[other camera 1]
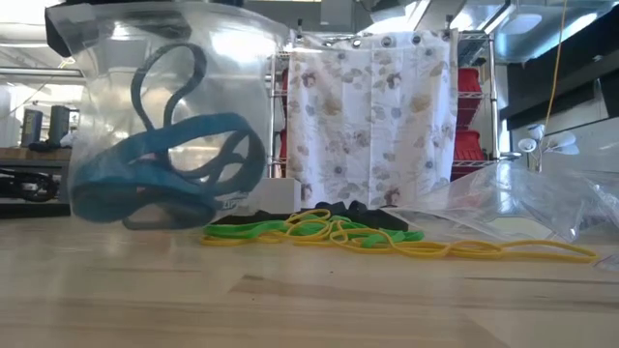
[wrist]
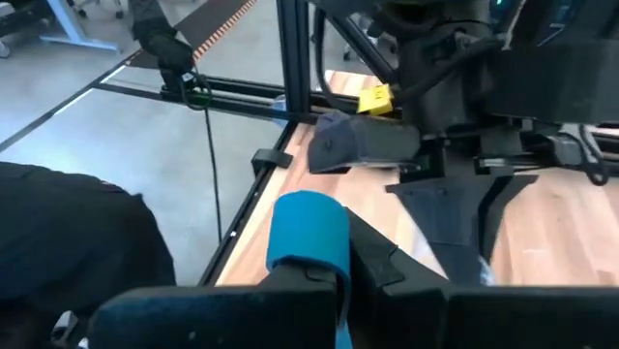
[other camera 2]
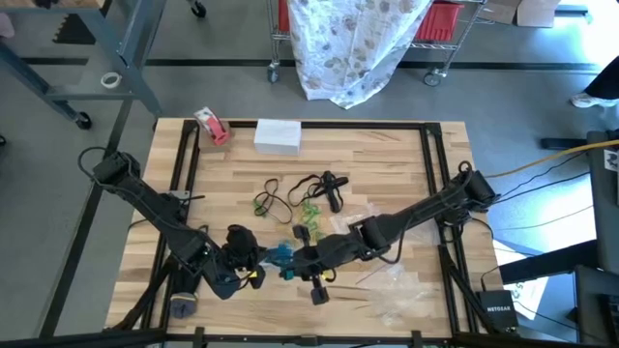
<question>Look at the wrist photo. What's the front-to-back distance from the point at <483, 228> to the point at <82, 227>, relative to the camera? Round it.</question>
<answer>0.32 metres</answer>
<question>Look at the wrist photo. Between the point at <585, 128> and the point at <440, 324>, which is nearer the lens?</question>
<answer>The point at <440, 324></answer>
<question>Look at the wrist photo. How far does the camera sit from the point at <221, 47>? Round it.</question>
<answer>2.41 metres</answer>
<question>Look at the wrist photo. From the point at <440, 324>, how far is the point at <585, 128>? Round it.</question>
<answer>0.55 metres</answer>
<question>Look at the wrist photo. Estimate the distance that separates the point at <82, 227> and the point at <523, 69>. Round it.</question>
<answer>0.60 metres</answer>
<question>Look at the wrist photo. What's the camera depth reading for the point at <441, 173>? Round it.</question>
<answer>0.16 metres</answer>
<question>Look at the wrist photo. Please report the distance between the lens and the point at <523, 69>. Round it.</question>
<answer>0.14 metres</answer>
